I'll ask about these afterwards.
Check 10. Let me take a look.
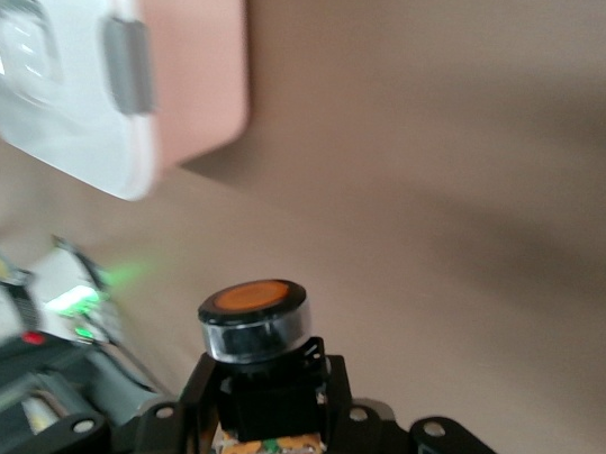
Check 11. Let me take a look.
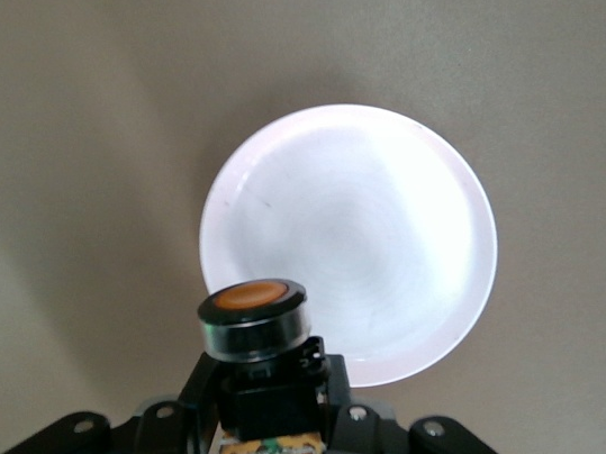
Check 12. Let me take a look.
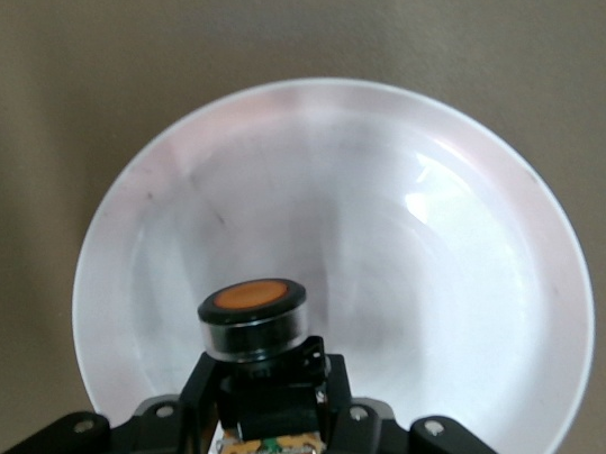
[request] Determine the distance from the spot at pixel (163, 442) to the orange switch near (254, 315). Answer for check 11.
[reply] Around 4.2 centimetres
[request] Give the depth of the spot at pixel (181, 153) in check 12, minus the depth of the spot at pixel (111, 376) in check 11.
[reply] -19.3 centimetres
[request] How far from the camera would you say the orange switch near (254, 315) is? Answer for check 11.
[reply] Around 13.2 centimetres
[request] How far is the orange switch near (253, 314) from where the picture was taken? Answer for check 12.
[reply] Around 13.1 centimetres
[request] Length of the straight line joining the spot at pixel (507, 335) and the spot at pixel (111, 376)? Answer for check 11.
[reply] Around 29.7 centimetres
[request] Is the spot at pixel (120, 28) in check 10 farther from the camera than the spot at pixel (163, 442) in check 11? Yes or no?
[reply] Yes
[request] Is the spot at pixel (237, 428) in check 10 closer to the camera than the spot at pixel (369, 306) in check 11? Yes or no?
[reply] Yes
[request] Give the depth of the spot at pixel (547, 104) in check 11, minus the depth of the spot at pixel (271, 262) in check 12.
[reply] 8.6 centimetres
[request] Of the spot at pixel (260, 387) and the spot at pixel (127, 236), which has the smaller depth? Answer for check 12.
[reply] The spot at pixel (260, 387)
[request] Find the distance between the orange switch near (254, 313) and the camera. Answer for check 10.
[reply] Around 13.2 centimetres
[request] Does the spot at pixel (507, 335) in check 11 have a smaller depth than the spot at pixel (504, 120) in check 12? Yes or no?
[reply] No
